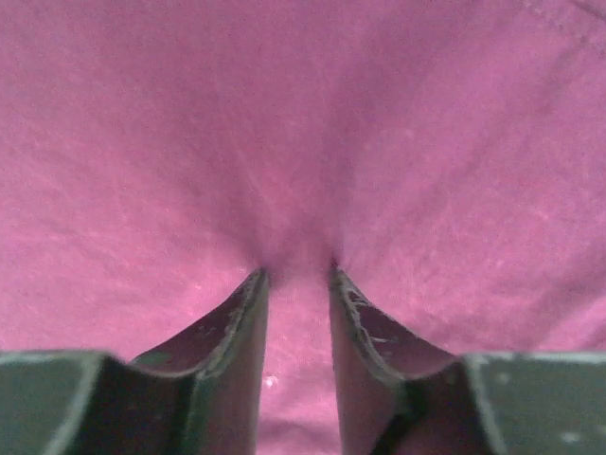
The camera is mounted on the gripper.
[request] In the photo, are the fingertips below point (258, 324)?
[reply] No.
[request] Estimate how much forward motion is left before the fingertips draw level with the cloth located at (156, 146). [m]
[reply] Estimated 0.021m.
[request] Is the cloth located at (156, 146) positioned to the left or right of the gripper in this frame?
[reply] Hmm, left.
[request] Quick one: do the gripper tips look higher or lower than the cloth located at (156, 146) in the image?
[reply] In the image, the gripper tips appear lower than the cloth located at (156, 146).
